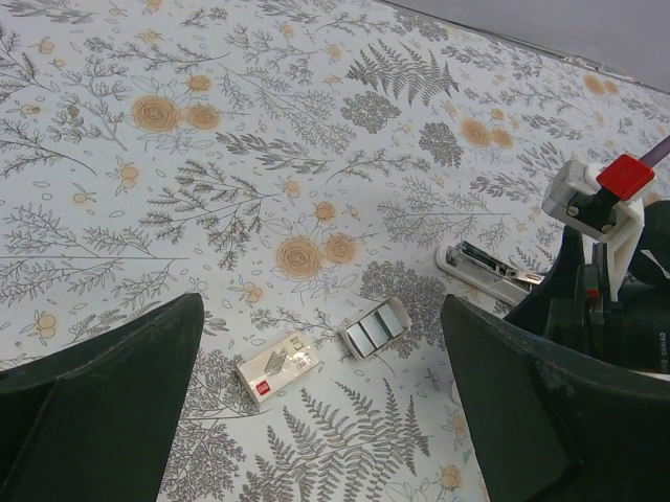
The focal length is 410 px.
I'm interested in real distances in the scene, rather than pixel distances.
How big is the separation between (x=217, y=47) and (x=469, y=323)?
40.3cm

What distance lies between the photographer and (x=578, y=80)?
0.619 metres

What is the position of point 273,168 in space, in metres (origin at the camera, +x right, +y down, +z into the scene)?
(-0.050, -0.080, 0.384)

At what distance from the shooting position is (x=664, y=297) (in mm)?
238

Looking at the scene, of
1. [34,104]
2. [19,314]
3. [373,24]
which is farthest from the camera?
[373,24]

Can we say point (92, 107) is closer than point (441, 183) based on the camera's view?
Yes

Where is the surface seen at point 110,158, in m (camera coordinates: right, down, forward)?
(-0.179, -0.080, 0.337)

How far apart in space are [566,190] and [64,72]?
400 millimetres

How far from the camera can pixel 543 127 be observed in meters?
0.546

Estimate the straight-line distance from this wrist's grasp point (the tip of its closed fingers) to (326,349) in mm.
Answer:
198

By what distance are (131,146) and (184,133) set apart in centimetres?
4.7

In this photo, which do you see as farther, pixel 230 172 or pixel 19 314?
pixel 230 172

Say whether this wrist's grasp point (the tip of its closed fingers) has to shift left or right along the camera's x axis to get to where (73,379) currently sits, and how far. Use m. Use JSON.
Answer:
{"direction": "left", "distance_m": 0.045}

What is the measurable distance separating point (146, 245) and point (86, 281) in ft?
0.162

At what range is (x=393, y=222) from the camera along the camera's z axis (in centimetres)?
40.7

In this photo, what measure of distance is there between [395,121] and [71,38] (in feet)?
1.060

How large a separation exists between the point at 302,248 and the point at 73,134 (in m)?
0.210

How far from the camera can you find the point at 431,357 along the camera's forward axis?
0.367m

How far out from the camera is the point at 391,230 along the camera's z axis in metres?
0.402

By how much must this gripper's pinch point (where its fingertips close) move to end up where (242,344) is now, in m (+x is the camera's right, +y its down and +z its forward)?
(-0.064, 0.052, 0.168)

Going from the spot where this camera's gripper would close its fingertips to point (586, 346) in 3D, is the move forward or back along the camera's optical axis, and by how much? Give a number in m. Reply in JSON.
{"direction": "forward", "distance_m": 0.084}

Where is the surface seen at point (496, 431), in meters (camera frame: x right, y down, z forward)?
(0.043, 0.045, 0.103)

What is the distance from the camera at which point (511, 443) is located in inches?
3.75

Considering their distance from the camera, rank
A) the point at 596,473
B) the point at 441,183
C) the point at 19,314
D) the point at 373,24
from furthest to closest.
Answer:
the point at 373,24 → the point at 441,183 → the point at 19,314 → the point at 596,473

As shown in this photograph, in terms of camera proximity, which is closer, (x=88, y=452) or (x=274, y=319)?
(x=88, y=452)

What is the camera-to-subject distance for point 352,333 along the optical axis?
33.7 centimetres

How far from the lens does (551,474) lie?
0.079 m
